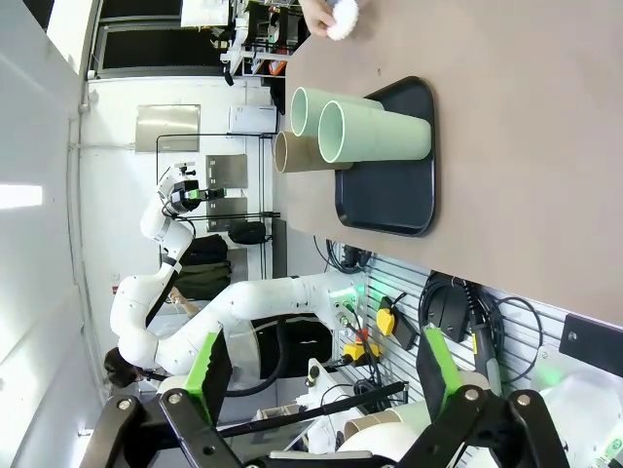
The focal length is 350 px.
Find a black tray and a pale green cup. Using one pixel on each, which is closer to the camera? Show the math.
Black tray: pixel (382, 195), depth ≈ 65.7 cm
Pale green cup: pixel (355, 134), depth ≈ 44.5 cm
Comparison: 44.5 < 65.7
Answer: pale green cup
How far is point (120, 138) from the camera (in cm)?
376.4
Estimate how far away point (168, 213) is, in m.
1.02
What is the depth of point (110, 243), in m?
3.90
